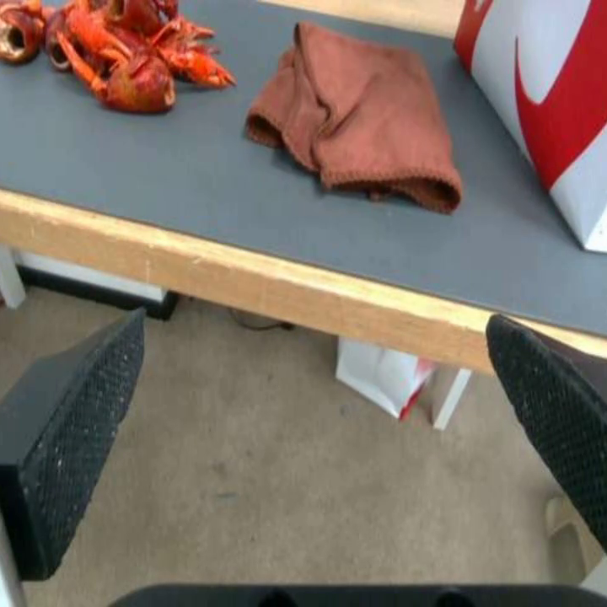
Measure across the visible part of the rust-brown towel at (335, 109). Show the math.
Real size ~ 13.1 cm
Edges: (263, 89), (450, 141)
Size in pixels = sqrt((450 - 263)**2 + (141 - 89)**2) = 194 px
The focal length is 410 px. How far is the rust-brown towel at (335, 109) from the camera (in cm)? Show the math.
Distance = focal length * real size / size in pixels = 410 * 13.1 / 194 = 27.7 cm
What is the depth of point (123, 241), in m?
0.210
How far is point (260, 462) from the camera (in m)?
0.934
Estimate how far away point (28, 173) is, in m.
0.230
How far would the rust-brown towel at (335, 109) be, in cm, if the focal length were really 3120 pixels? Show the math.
Distance = focal length * real size / size in pixels = 3120 * 13.1 / 194 = 210.7 cm
